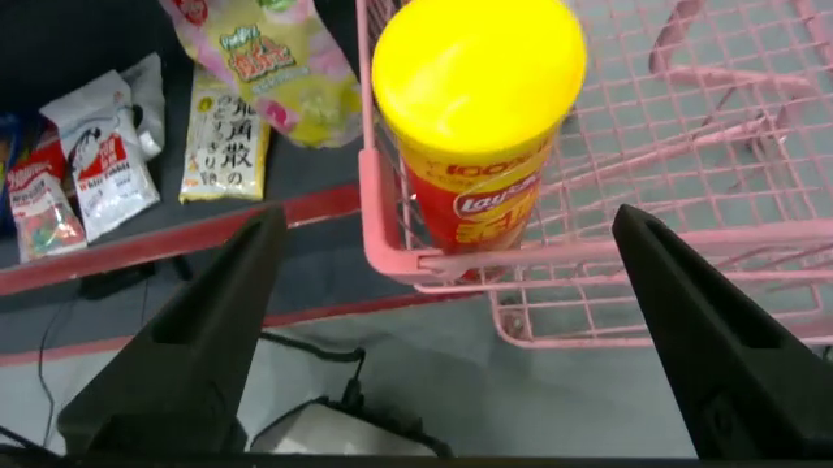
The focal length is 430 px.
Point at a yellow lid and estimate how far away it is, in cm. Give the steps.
Pixel: (482, 59)
Opposite edges: (372, 78), (582, 78)
Size in pixels = 582 - 372 = 210 px
Real size ≈ 6.5 cm
Depth = focal length * real size / size in pixels = 430 * 6.5 / 210 = 13.3 cm
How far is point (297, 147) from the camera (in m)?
0.56
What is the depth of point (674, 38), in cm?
53.1
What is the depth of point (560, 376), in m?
0.83
